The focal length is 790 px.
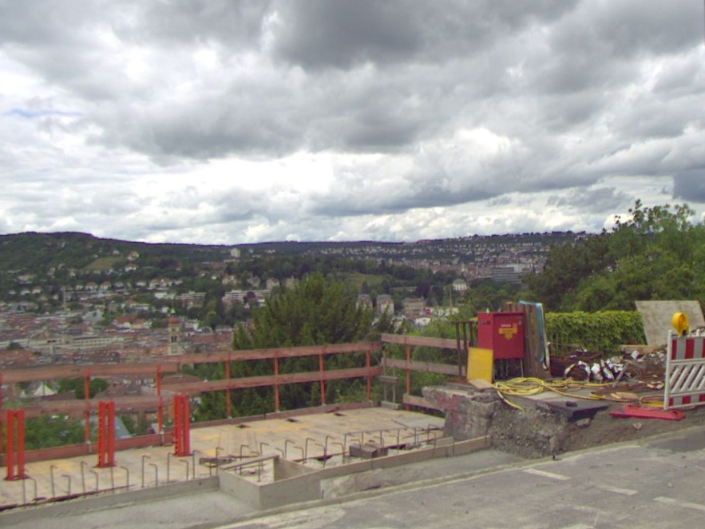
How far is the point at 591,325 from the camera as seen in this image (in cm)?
1420

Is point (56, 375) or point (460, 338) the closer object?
point (56, 375)

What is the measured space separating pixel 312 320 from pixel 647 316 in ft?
27.2

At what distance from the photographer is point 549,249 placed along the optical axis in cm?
6754

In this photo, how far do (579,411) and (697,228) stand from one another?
4318 centimetres

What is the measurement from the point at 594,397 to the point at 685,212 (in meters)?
44.2

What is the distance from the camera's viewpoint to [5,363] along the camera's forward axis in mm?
10091

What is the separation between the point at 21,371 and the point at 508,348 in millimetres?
6875

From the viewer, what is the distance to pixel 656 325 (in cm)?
1538

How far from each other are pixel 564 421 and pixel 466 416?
165 centimetres

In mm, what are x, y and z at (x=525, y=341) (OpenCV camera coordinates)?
(2805, 1188, 12527)

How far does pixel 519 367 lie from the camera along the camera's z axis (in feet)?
42.1

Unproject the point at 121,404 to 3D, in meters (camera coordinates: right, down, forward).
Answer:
(-3.11, 1.84, 10.98)

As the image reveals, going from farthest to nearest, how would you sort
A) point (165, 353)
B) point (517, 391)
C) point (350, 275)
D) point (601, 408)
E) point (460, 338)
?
point (350, 275), point (460, 338), point (165, 353), point (517, 391), point (601, 408)

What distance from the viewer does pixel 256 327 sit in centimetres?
2147

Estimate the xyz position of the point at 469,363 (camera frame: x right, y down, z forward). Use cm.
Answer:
(189, 153, 1250)

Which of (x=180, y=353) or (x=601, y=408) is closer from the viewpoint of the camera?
(x=601, y=408)

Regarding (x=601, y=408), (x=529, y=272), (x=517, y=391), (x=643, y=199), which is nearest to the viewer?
(x=601, y=408)

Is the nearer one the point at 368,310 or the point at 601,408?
the point at 601,408

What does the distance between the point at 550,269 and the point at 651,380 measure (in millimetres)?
51252

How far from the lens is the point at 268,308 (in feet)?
66.7

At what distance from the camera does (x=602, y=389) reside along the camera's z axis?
11.0 meters

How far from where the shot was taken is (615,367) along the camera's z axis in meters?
12.4
